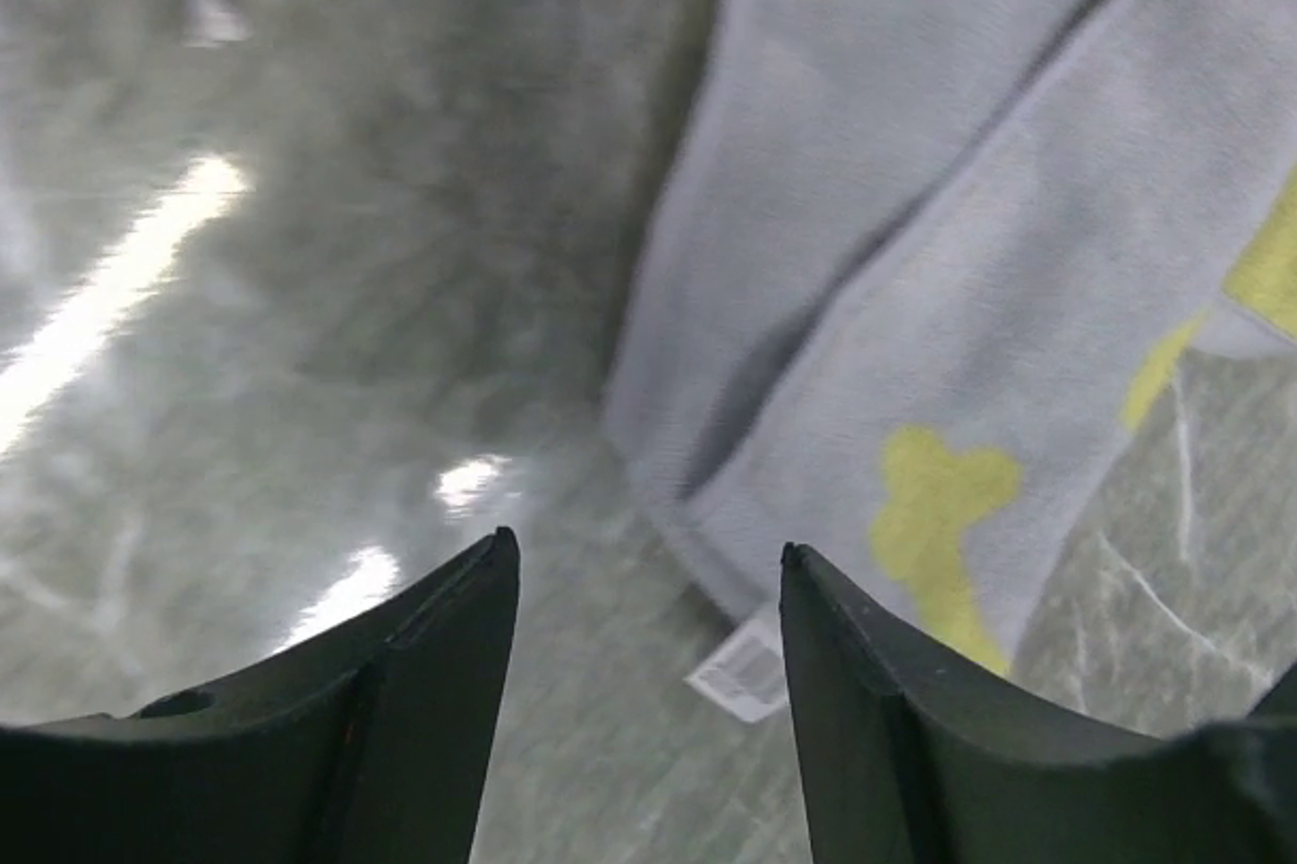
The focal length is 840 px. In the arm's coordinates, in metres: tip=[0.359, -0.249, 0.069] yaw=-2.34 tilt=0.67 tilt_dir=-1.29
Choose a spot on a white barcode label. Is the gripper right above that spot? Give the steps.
White barcode label: pixel (741, 675)
Going straight down, the gripper lands at: (569, 468)
Error right in the picture ≈ 0.047 m
Error up in the picture ≈ -0.066 m
Picture right, in the arm's axes = (cos(yaw), sin(yaw)) = (cos(-2.34), sin(-2.34)) = (-0.696, -0.718)
Picture up, in the arm's axes = (-sin(yaw), cos(yaw)) = (0.718, -0.696)
Move = error right * picture right + error up * picture up = 0.047 * (-0.696, -0.718) + (-0.066) * (0.718, -0.696) = (-0.080, 0.012) m
Target = tip + move = (0.359, -0.249) + (-0.080, 0.012) = (0.279, -0.237) m
Distance to move = sqrt((-0.080)^2 + 0.012^2) = 0.081 m
Lined up (within 0.02 m)? 0.081 >= 0.02, so no
